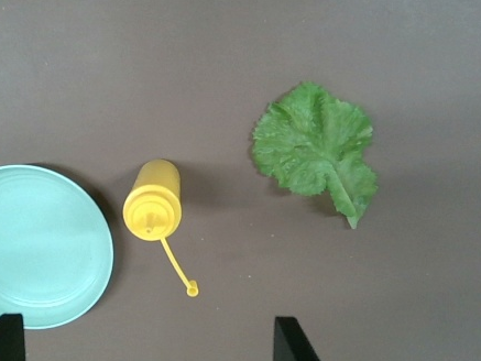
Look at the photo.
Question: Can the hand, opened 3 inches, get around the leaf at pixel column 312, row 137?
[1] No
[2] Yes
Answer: 1

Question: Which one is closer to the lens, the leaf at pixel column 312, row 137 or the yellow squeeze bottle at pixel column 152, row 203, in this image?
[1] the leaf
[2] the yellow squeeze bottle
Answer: 2

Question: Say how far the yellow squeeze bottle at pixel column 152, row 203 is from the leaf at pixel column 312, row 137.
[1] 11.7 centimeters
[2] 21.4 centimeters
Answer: 2

